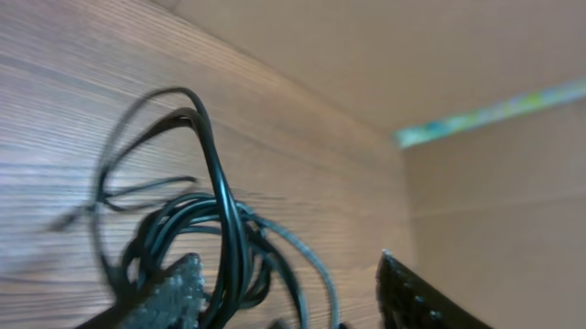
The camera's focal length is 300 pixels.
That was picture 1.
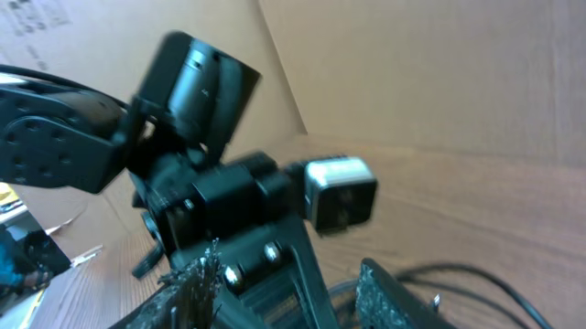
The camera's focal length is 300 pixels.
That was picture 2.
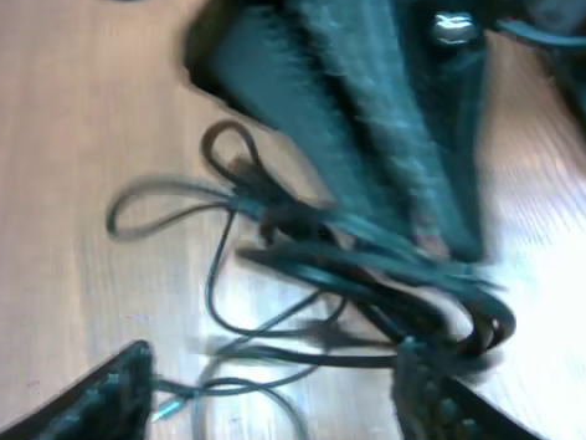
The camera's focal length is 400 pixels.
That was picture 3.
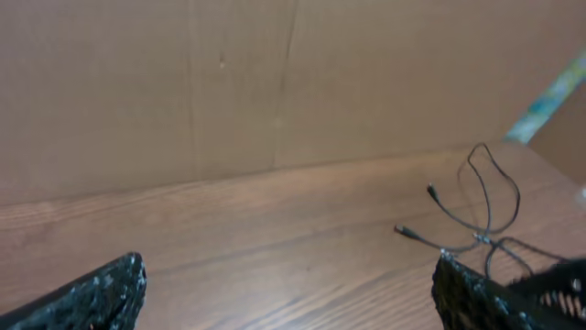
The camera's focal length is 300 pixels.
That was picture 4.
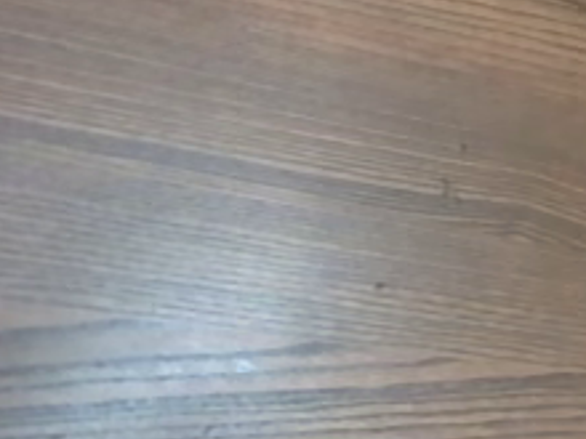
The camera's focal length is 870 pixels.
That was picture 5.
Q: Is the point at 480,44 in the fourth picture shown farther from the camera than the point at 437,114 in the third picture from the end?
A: Yes
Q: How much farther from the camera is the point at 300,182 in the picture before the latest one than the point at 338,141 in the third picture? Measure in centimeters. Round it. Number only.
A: 51
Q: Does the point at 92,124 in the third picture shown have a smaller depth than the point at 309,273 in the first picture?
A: Yes
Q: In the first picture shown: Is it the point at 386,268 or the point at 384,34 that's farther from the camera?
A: point at 384,34
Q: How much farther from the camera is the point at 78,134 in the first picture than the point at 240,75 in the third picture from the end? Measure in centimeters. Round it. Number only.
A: 22
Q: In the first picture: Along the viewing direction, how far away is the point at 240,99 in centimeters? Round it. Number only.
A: 51
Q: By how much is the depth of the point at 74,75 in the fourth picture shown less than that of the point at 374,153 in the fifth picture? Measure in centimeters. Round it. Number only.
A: 14
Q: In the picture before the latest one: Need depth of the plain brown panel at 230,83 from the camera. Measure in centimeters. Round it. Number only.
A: 46
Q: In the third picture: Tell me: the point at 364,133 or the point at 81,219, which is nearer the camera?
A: point at 364,133
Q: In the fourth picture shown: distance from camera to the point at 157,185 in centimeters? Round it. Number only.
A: 54
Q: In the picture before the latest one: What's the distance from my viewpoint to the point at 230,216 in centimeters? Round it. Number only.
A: 52
